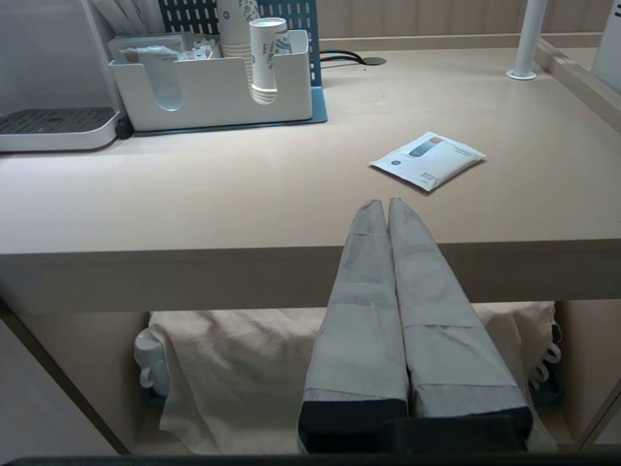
Estimate the distance from the camera to the point at (142, 138). In m, please. Leave out the unit.
0.665

Estimate the distance from the camera to the point at (582, 252). In m, please. Leave out the unit.
0.415

Estimate the distance from the camera to the point at (152, 384). In m, please. Leave out the unit.
0.780

Estimate the distance from the camera to the point at (528, 164). In m, please. Leave out the unit.
0.525

Estimate the distance from the camera to the point at (115, 186). In m, please. Leave out the unit.
0.559

Estimate the distance from the camera to the point at (275, 285). In m, please. Leave out the unit.
0.473

Could you work out the distance between the point at (582, 252) and the point at (528, 164)? In m, please. Leave out the unit.
0.156

